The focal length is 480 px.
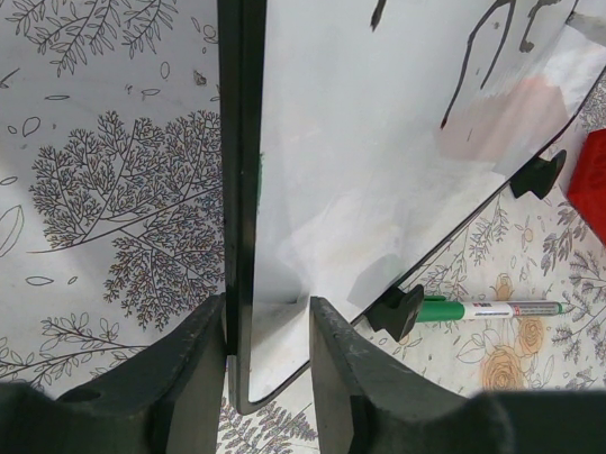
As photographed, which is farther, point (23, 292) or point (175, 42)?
point (175, 42)

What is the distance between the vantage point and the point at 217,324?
11.6cm

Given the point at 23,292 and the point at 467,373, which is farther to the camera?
the point at 467,373

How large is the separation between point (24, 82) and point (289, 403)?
17.2 cm

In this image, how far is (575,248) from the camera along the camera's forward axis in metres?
0.363

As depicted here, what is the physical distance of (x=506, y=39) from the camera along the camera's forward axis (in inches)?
5.79

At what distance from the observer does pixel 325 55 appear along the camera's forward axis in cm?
8.6

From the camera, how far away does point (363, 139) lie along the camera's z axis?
0.117 meters

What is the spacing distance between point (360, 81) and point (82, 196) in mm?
126

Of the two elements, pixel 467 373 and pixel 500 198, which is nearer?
pixel 467 373

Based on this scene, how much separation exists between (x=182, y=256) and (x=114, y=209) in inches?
1.31

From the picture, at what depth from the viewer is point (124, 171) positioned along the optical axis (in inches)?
7.45

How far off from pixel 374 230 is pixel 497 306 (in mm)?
166

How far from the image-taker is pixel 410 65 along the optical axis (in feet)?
0.366

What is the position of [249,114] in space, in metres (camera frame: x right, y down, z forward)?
(-0.009, -0.018, 0.080)

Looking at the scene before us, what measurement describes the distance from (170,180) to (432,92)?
11.4cm

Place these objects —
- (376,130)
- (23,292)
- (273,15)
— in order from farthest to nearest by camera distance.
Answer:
(23,292) → (376,130) → (273,15)

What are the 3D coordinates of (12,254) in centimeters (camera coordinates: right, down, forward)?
(-10.3, 1.0, 16.4)

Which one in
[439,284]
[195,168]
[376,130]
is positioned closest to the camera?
[376,130]

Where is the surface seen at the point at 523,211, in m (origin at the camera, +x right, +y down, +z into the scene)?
(0.147, -0.010, 0.332)

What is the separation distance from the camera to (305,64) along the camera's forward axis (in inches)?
3.29

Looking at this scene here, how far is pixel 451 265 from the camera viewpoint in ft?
0.944

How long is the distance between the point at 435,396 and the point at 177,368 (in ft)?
0.146
